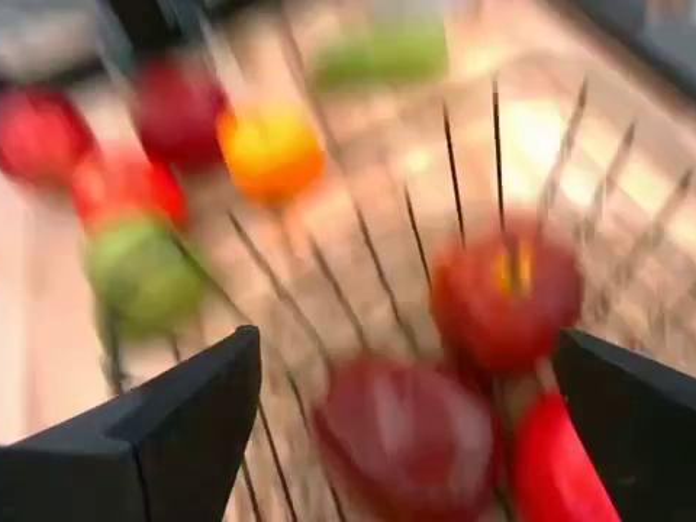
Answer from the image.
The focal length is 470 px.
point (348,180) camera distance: 14.6 in
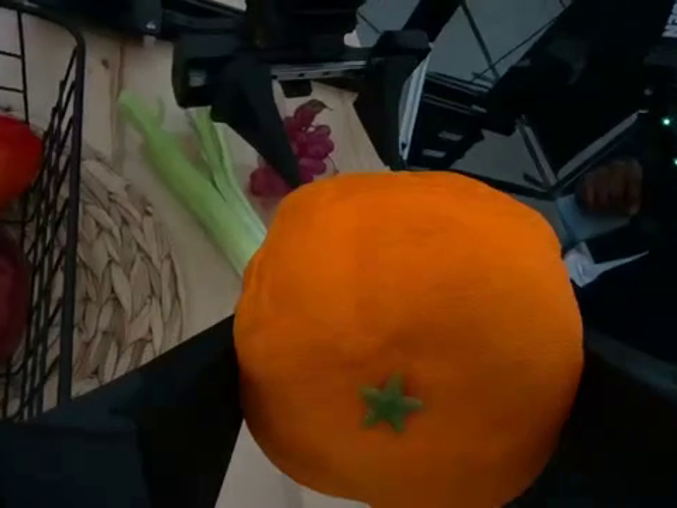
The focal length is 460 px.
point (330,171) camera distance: 21.7 in
